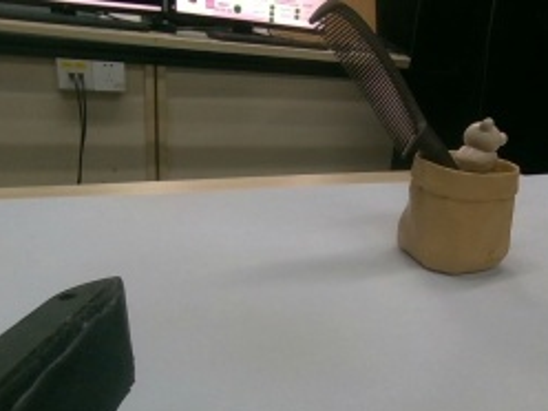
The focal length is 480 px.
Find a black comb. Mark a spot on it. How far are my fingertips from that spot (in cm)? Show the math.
Where the fingertips would meet: pixel (346, 297), depth ≈ 11.4 cm
Black comb: pixel (348, 36), depth ≈ 30.4 cm
Ahead = object depth - fingertip depth = 30.4 - 11.4 = 19.0 cm
Right of the fingertips ≈ 1.7 cm
Down from the fingertips ≈ -15.3 cm
Straight-line distance = √(ahead² + right² + down²) = √(19.0² + 1.7² + (-15.3)²) = 24.5 cm
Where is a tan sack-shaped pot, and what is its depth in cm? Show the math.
Location: (456, 222)
Edges: (408, 206), (511, 222)
Span in the image = √((511 - 408)² + (222 - 206)²) = 104 px
Actual span ≈ 7.6 cm
Distance from the camera = focal length × actual span / span in the image = 480 × 7.6 / 104 = 35.1 cm
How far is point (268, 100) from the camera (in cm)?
156.9
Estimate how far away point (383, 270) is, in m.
0.349
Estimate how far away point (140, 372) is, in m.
0.227
